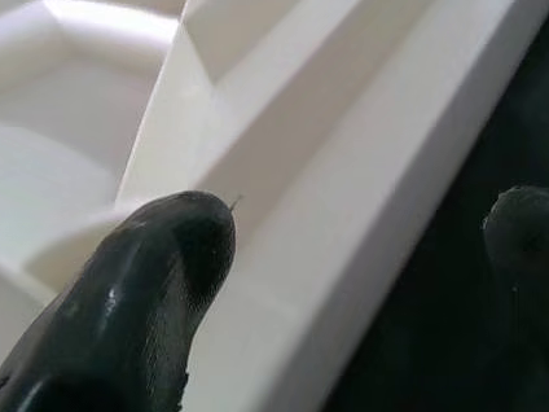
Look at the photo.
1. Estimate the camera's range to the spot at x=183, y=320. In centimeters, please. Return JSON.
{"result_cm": 7.8}
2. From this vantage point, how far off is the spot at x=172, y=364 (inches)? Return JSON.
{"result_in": 2.9}
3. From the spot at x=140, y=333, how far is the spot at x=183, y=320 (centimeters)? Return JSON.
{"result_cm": 1.5}
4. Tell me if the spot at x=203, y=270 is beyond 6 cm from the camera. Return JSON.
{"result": true}
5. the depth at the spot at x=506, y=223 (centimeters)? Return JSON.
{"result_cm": 9.1}
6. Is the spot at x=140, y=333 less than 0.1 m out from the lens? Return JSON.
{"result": true}
